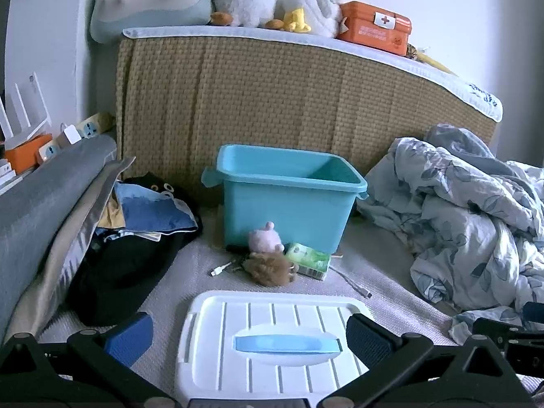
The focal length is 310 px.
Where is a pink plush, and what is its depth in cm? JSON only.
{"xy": [265, 237], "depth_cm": 48.8}
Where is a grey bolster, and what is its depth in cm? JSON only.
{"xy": [8, 229], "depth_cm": 26.6}
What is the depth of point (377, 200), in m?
0.636
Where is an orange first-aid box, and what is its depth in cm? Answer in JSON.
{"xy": [374, 27], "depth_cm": 60.0}
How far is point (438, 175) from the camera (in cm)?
47.2
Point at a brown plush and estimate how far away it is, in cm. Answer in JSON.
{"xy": [270, 270], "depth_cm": 46.5}
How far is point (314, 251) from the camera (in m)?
0.527
